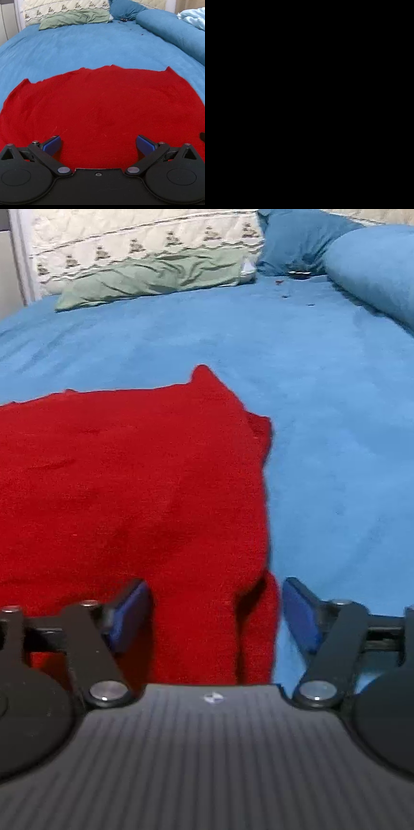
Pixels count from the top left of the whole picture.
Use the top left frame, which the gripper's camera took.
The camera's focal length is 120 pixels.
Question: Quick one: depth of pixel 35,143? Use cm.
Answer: In this image, the depth of pixel 35,143 is roughly 9.0 cm.

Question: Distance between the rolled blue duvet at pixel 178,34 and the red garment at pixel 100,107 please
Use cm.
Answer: The real-world distance between the rolled blue duvet at pixel 178,34 and the red garment at pixel 100,107 is approximately 57.8 cm.

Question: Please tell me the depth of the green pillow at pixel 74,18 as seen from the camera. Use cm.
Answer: The green pillow at pixel 74,18 sits 76.2 cm from the camera.

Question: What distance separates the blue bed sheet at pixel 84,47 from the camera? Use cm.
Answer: In camera coordinates, the blue bed sheet at pixel 84,47 has a depth of 39.3 cm.

